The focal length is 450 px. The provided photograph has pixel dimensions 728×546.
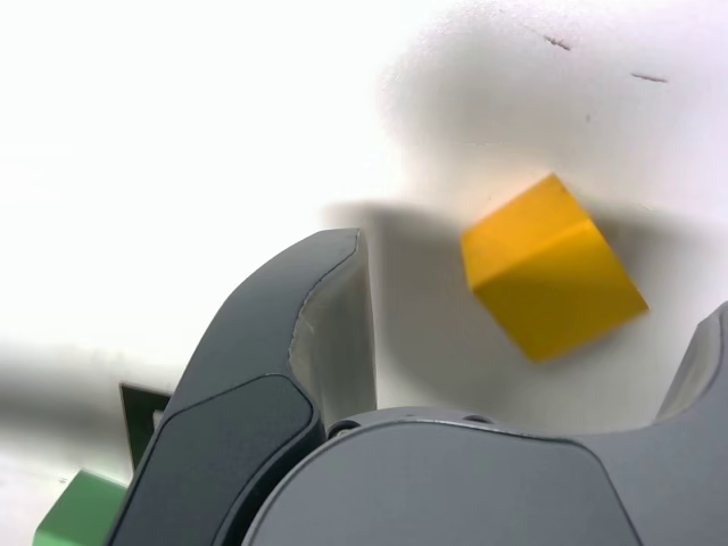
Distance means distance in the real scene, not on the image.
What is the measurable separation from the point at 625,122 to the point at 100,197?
7.98 inches

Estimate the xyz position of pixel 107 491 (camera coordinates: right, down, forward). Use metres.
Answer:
(-0.165, 0.142, 0.287)

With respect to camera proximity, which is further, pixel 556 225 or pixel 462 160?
pixel 462 160

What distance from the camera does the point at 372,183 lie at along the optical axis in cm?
16.9

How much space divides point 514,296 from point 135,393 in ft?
0.693

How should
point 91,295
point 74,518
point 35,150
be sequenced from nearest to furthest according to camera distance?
1. point 35,150
2. point 91,295
3. point 74,518

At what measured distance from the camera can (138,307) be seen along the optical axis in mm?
214

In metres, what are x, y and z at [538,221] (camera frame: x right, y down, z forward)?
(0.058, -0.017, 0.145)

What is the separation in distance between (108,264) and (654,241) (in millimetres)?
230

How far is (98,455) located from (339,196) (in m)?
0.242

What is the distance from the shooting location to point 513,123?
0.497 ft

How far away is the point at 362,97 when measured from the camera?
0.504ft

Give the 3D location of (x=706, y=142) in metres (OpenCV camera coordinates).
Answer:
(0.116, -0.044, 0.147)

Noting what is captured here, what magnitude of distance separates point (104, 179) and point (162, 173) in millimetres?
27

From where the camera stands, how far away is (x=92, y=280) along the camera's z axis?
0.209 m

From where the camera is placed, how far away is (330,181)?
0.170m

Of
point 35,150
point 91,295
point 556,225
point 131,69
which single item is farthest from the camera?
point 91,295

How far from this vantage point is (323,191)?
0.567 feet

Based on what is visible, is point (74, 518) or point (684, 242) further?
point (74, 518)

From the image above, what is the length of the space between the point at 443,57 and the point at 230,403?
0.414 ft

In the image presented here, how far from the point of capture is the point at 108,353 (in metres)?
0.233

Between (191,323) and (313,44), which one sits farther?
(191,323)

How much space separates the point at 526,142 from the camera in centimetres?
15.4
